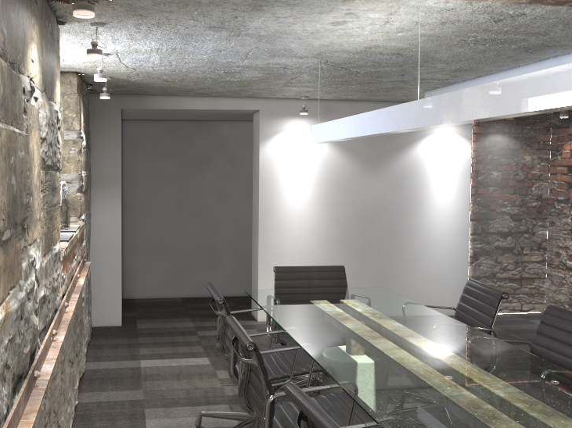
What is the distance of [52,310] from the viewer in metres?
2.88

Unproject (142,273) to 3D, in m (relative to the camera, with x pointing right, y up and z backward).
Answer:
(-1.62, -0.67, -7.76)

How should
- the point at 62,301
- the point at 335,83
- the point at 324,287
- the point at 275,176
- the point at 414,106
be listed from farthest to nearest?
the point at 275,176, the point at 335,83, the point at 324,287, the point at 62,301, the point at 414,106

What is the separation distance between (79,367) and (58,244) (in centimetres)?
175

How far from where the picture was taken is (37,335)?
2285 millimetres

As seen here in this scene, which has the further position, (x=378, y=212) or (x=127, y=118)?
(x=127, y=118)

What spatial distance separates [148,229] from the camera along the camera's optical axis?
7743mm

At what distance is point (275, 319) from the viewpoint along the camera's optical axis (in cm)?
348

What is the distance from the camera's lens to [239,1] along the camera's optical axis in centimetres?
286

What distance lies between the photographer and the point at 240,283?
8028 millimetres

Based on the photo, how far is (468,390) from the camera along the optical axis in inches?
94.2

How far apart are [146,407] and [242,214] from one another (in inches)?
156

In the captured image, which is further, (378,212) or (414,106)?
(378,212)

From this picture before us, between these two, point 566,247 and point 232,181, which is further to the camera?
point 232,181

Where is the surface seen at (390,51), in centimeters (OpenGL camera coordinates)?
(60, 94, -403)

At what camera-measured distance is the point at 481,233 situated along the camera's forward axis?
22.6 feet

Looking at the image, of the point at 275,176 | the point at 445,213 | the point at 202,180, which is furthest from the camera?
the point at 202,180

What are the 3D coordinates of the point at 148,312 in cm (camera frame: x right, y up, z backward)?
(-141, -101, -706)

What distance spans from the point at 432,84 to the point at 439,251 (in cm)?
211

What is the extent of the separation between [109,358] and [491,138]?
405cm

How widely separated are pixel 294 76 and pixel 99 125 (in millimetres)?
2090

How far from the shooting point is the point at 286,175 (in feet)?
21.9

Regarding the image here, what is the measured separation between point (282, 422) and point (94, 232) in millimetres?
3932
